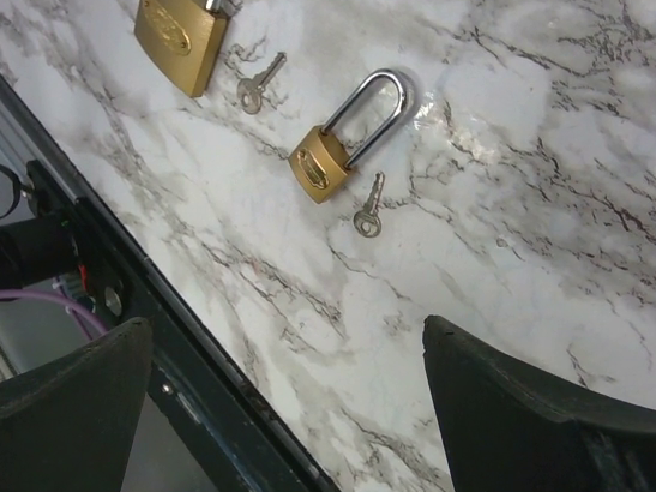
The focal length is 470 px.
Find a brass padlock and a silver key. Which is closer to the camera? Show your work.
Brass padlock: pixel (322, 163), depth ≈ 22.8 cm
Silver key: pixel (250, 91), depth ≈ 26.1 cm
Comparison: 22.8 < 26.1
Closer to the camera: brass padlock
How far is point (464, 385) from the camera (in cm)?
10.9
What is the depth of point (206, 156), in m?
0.306
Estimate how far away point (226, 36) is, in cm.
26.2
